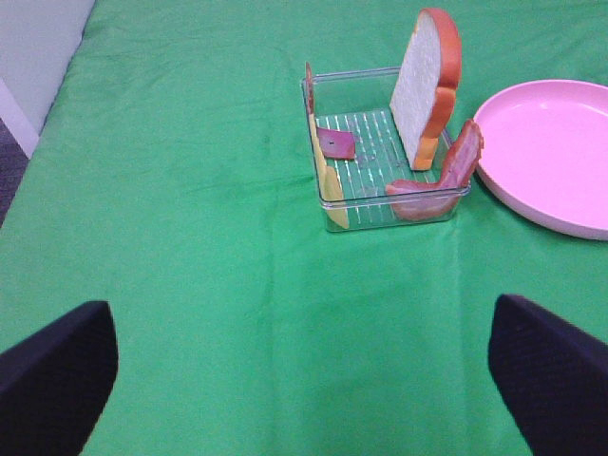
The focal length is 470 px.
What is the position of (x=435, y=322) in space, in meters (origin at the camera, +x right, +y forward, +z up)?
(0.109, 0.384, -0.094)

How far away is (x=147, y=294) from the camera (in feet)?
1.355

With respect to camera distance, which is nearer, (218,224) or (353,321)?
(353,321)

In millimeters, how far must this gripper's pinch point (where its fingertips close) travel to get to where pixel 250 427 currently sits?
256

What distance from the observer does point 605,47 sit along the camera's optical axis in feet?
2.027

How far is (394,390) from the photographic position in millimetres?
351

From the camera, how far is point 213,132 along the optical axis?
1.789 feet

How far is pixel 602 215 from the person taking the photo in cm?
43.9

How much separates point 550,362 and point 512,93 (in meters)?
0.486

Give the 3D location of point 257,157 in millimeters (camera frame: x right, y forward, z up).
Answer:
(-49, 516, 55)

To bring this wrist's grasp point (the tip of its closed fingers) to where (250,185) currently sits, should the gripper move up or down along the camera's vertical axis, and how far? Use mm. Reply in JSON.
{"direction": "up", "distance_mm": 54}

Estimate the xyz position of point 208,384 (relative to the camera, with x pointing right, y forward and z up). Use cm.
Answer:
(-7.2, 36.1, -13.6)

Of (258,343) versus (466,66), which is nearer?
(258,343)

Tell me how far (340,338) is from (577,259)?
0.221 meters

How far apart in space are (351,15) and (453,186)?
15.24 inches

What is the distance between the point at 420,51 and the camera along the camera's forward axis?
45.3 cm

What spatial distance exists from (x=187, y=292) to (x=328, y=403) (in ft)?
0.502

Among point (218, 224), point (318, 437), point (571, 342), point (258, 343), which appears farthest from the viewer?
point (218, 224)

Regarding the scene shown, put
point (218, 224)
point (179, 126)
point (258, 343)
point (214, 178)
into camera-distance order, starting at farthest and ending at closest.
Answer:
point (179, 126) → point (214, 178) → point (218, 224) → point (258, 343)

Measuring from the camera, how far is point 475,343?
371 mm

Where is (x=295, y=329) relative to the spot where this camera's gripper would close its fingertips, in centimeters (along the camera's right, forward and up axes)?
(-0.5, 26.5, -6.9)

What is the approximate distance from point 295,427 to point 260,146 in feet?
0.970

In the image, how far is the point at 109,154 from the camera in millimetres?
529

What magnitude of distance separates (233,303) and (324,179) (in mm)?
135

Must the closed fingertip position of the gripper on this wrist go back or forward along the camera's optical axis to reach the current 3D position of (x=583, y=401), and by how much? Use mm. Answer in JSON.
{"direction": "back", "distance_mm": 34}

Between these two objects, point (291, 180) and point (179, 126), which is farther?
point (179, 126)

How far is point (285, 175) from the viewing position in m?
0.496
